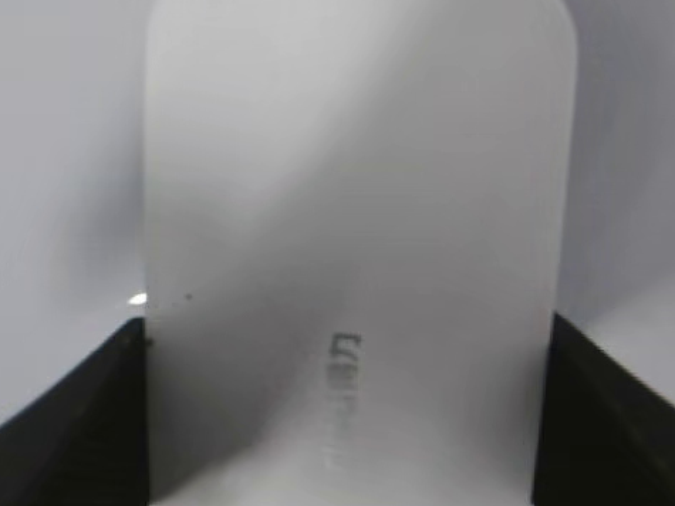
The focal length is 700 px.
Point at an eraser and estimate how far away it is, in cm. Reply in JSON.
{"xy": [357, 226], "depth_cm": 10.0}
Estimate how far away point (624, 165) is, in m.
0.140
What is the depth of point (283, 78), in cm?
9.7
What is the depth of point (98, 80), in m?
0.143
